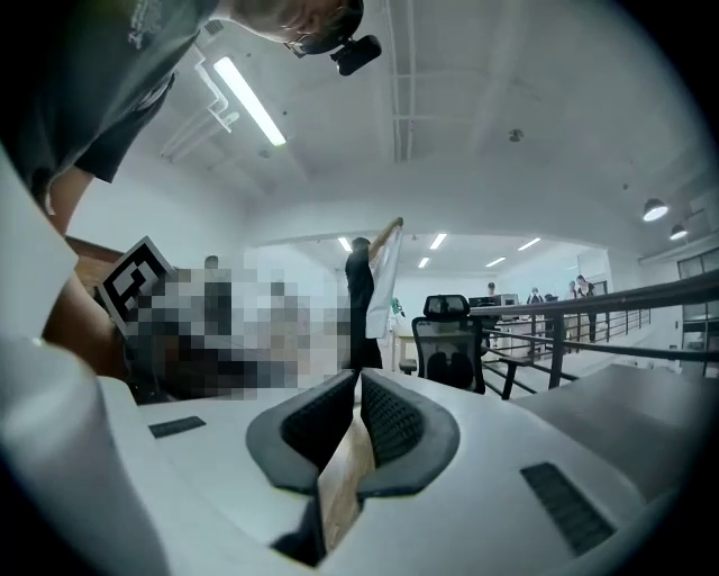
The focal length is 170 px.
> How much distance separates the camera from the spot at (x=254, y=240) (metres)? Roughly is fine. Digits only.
3.1
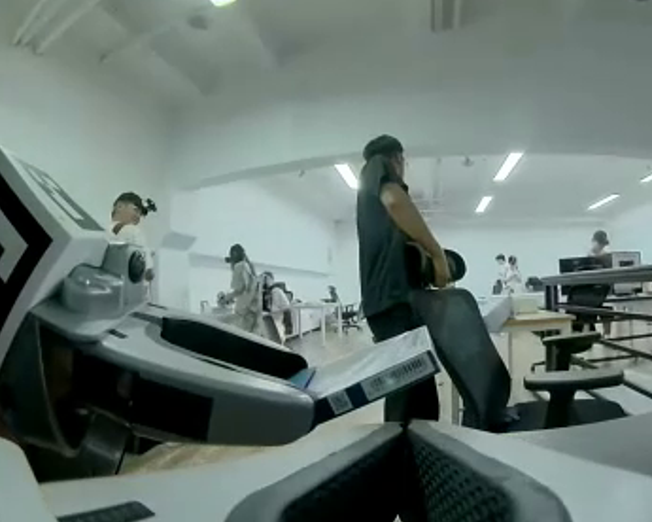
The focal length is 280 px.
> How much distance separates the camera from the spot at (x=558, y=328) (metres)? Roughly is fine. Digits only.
1.3
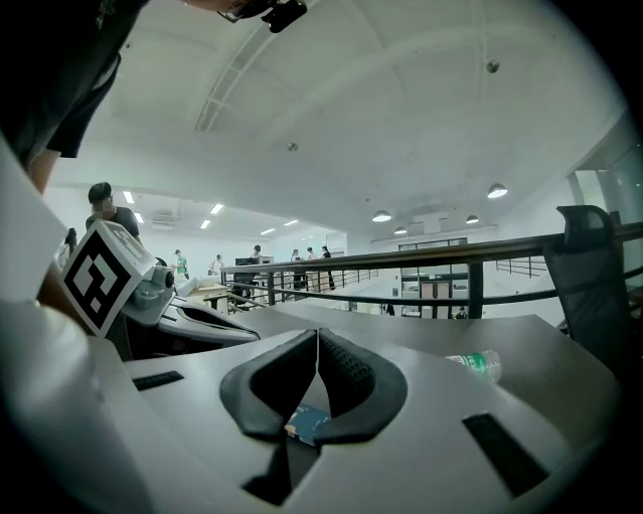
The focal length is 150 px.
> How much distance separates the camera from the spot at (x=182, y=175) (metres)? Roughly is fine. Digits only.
1.8
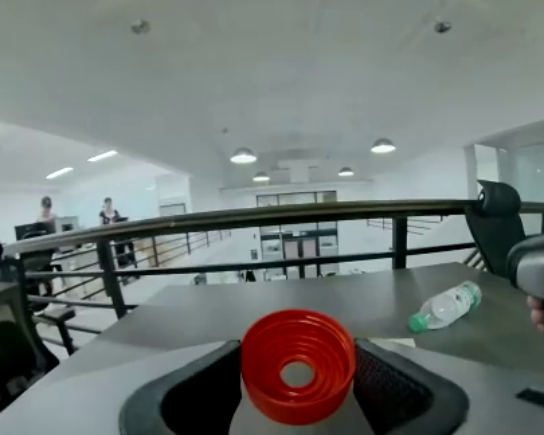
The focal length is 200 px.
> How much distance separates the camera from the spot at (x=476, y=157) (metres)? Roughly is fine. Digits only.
3.0
